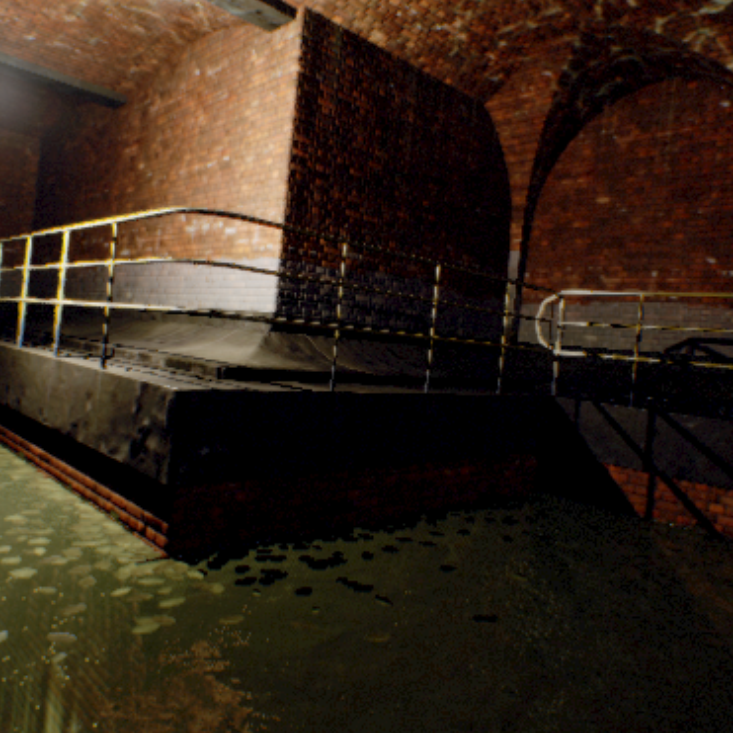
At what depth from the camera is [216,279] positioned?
28.4 ft

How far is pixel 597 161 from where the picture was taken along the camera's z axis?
9.97 m

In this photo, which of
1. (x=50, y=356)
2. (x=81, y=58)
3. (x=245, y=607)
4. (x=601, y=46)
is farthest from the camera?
(x=81, y=58)

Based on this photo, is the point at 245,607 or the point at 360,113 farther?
the point at 360,113

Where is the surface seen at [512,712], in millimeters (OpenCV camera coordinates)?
(1814, 4223, 7980)

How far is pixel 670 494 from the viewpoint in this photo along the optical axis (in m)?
6.88

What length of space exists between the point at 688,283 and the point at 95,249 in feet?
33.5

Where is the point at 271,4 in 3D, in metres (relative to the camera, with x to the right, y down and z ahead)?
(-1.12, -4.32, 7.32)

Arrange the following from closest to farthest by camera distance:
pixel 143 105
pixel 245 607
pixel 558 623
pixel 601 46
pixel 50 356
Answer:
pixel 245 607 < pixel 50 356 < pixel 558 623 < pixel 601 46 < pixel 143 105

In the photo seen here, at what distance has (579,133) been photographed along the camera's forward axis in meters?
10.2

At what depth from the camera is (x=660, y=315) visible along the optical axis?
9.19m

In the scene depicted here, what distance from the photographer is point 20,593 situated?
22.6ft

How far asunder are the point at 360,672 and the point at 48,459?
372 centimetres

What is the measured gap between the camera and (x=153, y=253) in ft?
33.3

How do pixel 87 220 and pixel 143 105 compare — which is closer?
pixel 143 105

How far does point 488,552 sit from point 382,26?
6662mm

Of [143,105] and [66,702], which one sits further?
[143,105]

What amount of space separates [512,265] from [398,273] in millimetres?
2754

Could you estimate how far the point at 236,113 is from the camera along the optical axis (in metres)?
8.50

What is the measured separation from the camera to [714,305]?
28.4 ft

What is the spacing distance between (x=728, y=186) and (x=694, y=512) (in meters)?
4.71

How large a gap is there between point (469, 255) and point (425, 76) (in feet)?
9.20

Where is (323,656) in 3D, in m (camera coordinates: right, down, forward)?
(-0.37, 2.53, 5.70)
